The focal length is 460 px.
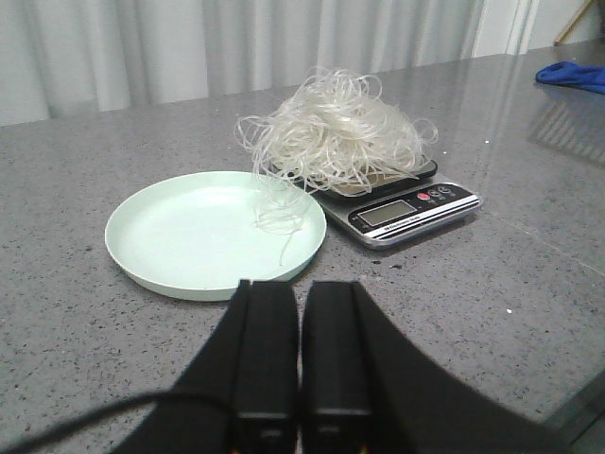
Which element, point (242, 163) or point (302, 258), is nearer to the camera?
point (302, 258)

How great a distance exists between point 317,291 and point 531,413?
0.749 feet

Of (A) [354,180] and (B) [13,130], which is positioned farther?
(B) [13,130]

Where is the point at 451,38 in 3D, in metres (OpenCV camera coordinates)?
(0.329, -0.373, 1.038)

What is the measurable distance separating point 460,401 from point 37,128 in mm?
678

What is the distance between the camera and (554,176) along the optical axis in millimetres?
549

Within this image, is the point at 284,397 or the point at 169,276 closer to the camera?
the point at 284,397

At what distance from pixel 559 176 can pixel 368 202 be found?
0.27 metres

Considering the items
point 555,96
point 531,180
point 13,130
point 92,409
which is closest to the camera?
point 92,409

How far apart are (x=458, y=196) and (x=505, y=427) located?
41.1cm

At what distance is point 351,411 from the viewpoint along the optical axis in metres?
0.08

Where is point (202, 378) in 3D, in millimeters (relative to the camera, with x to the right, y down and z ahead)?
(-16, 28, 76)

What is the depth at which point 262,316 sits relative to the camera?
98mm

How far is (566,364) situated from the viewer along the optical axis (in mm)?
303

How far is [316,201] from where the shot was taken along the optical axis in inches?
16.76

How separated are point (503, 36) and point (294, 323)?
1206 mm

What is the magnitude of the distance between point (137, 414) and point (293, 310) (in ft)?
0.67

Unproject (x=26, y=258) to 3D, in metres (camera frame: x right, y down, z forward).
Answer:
(-0.222, 0.042, 0.376)

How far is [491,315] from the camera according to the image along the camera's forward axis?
0.34m

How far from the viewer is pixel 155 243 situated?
0.40 metres

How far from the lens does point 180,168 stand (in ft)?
1.74

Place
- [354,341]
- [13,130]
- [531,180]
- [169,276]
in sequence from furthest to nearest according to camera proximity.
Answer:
[13,130], [531,180], [169,276], [354,341]

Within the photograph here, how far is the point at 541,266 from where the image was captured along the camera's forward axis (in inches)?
15.53
